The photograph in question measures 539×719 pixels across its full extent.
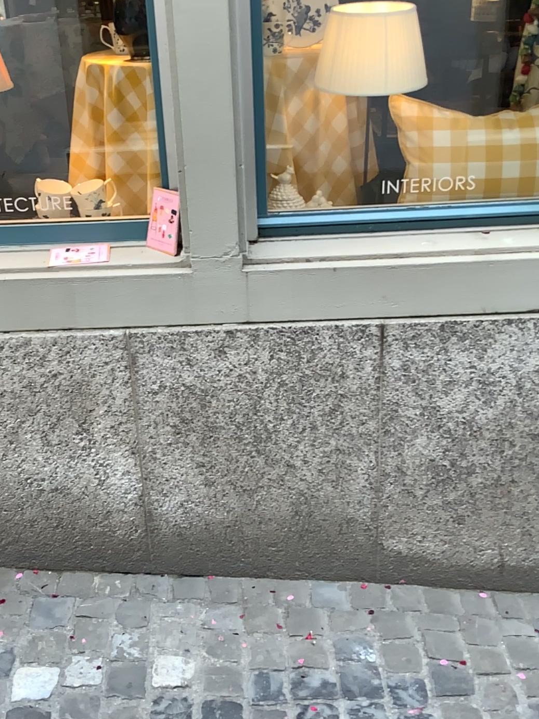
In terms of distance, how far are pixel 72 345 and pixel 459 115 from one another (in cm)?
114

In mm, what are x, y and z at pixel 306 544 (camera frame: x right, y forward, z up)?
(101, 2260, -500)

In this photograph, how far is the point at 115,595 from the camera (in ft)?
7.18

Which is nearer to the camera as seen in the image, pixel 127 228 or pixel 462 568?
pixel 127 228

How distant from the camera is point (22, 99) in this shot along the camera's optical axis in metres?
3.38

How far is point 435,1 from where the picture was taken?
2.94 m

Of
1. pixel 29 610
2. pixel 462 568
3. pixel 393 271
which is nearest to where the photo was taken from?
pixel 393 271

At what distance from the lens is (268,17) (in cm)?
241

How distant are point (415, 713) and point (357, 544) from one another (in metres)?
0.46

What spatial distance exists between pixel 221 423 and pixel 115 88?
945 millimetres

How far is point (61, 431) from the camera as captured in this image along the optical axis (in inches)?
82.7

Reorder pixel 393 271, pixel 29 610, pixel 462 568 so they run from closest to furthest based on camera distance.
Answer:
pixel 393 271 → pixel 29 610 → pixel 462 568

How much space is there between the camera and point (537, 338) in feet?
6.66

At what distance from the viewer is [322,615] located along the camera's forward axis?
7.16ft

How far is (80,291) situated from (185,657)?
92 centimetres

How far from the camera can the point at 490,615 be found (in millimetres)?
2227

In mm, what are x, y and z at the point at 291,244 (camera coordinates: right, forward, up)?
(53, 2002, 279)

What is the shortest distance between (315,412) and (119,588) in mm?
713

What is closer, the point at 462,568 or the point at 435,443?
the point at 435,443

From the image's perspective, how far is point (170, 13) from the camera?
169cm

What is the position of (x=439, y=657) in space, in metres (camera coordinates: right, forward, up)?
(0.42, 2.08, -0.73)

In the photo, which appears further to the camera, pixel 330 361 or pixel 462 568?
pixel 462 568

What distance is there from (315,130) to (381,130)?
296 millimetres
